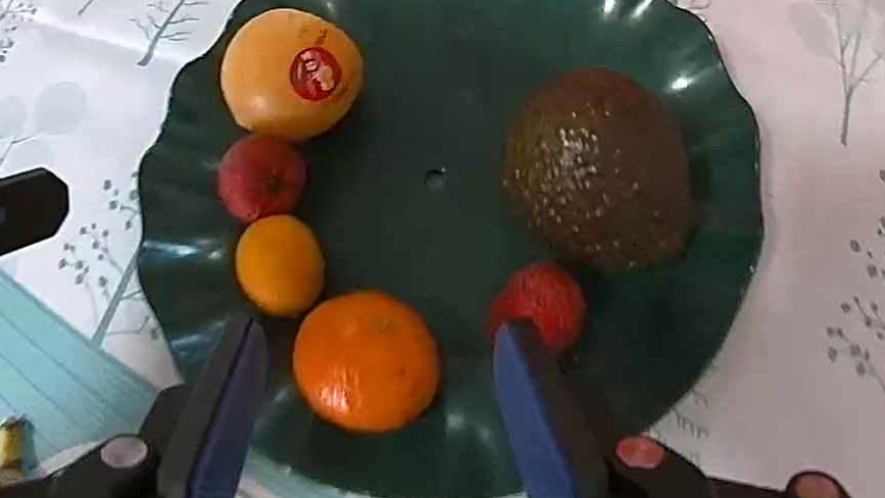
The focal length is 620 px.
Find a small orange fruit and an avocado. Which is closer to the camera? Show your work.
Small orange fruit: at (280, 264), depth ≈ 21.5 cm
Avocado: at (595, 167), depth ≈ 17.8 cm
Depths: 17.8 < 21.5
Answer: avocado
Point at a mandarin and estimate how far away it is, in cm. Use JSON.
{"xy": [366, 361], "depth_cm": 18.0}
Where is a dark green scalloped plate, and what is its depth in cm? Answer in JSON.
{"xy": [672, 387], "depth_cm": 17.1}
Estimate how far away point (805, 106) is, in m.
0.23
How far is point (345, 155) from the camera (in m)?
0.26
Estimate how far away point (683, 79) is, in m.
0.22
